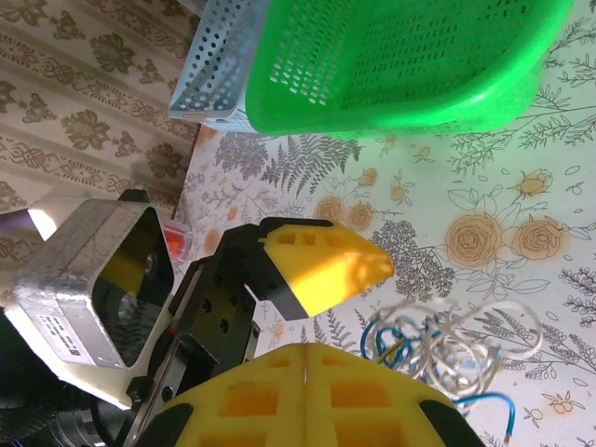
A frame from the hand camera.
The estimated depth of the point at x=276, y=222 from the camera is 0.199 m.
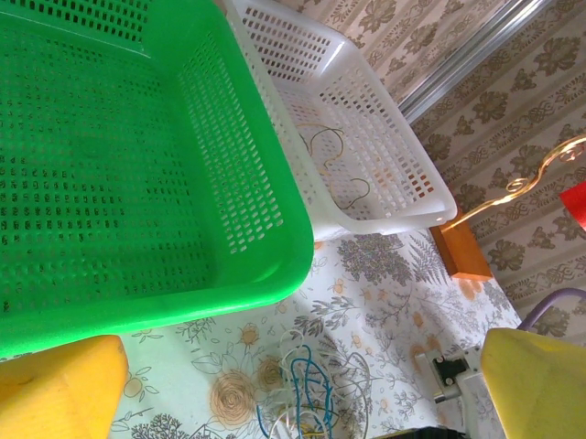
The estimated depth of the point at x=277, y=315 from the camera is 0.350 m.
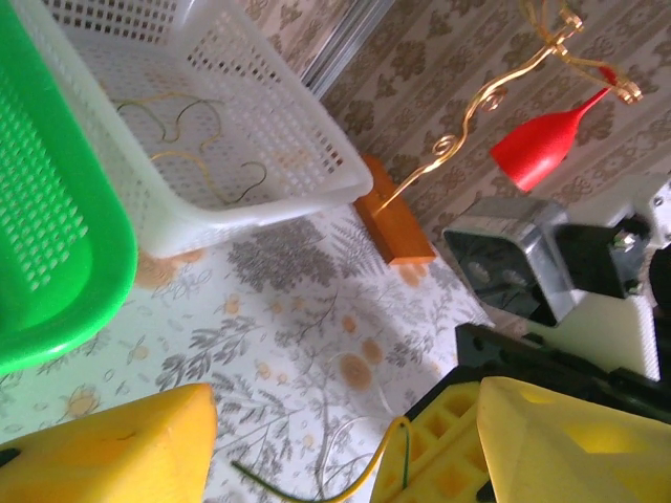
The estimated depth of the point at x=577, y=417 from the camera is 0.072 m.
